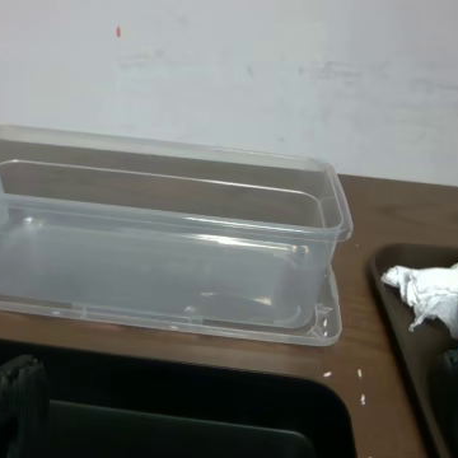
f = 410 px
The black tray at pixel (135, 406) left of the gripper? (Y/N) Y
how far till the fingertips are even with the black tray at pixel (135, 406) approximately 0.114 m
